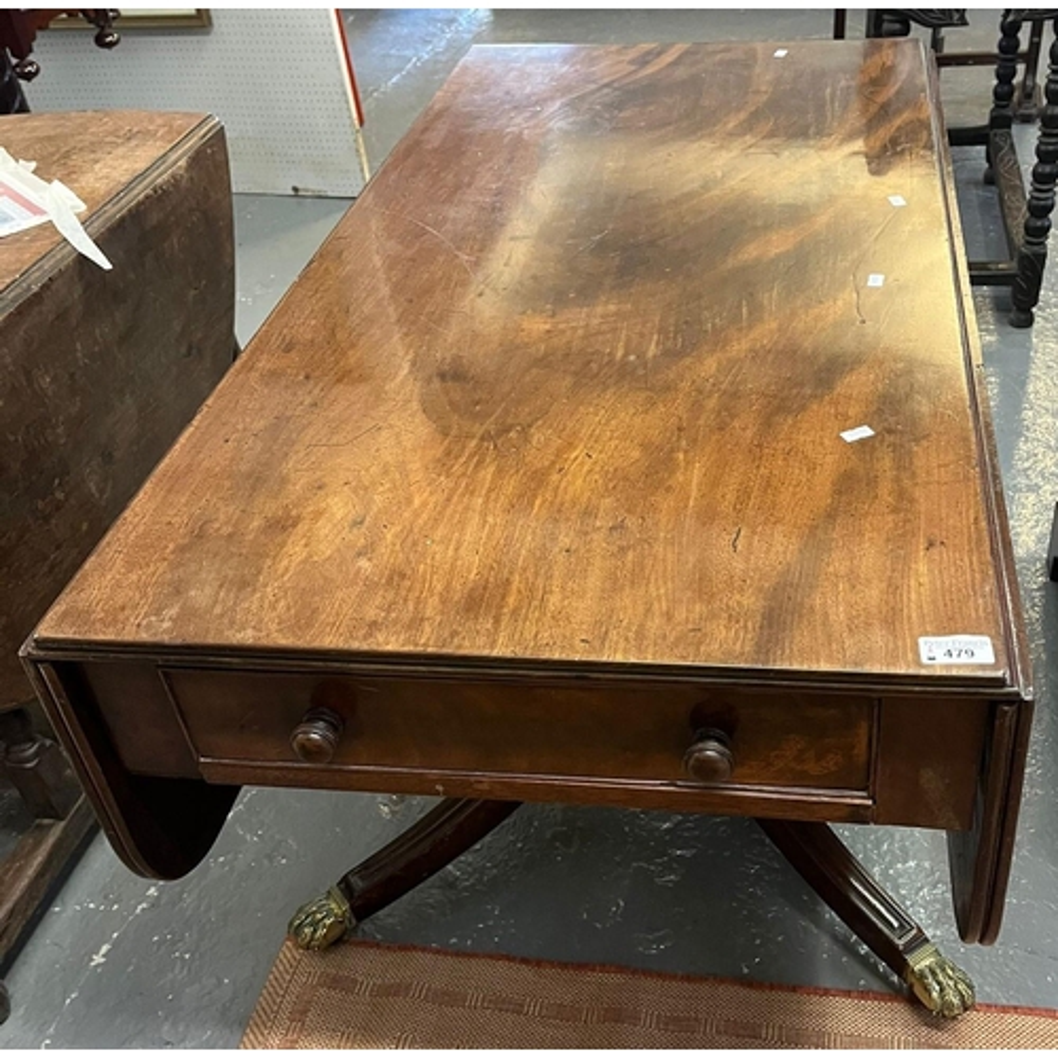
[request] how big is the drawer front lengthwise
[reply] 0.50 metres
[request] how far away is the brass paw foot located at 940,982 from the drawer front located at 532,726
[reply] 0.54 metres
